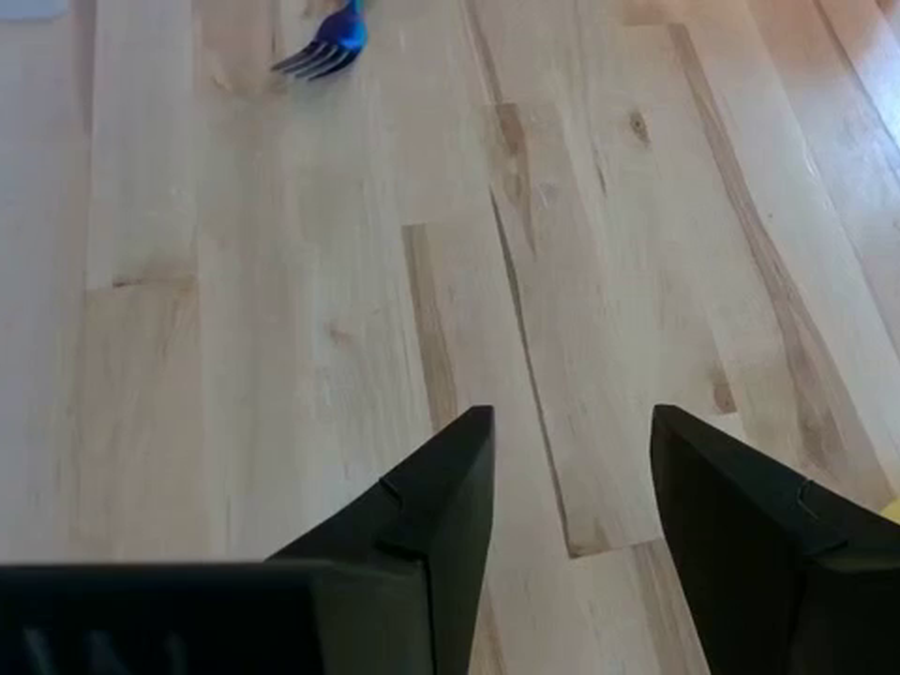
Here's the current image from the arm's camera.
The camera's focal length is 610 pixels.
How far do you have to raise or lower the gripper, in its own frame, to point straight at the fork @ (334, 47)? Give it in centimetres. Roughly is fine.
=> For the arm to point straight at the fork @ (334, 47), its up/down shift in the tool frame is 8 cm up.
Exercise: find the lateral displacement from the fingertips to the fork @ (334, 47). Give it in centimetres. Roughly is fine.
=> 11 cm left to line up with the fork @ (334, 47).
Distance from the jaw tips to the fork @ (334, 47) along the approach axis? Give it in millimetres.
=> 242 mm ahead.
